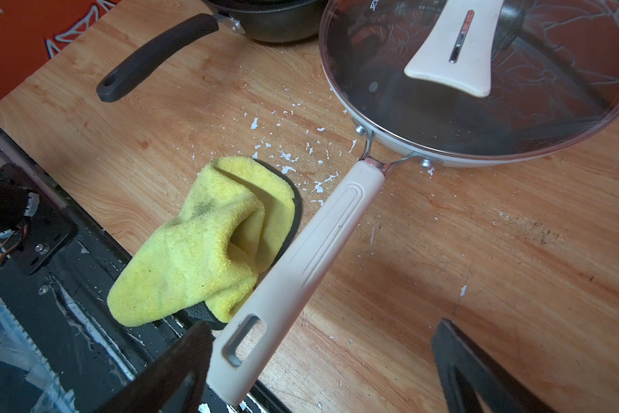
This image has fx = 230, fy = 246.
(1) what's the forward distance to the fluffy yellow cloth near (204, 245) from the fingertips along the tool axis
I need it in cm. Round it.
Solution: approximately 11 centimetres
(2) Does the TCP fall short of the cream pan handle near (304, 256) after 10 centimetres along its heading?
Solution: no
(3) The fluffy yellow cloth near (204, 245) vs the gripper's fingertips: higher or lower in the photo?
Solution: higher
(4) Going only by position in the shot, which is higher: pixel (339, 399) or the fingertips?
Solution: the fingertips
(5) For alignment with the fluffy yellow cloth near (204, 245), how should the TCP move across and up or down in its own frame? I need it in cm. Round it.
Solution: 11 centimetres left; 4 centimetres down
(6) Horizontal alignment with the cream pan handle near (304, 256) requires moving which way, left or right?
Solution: left
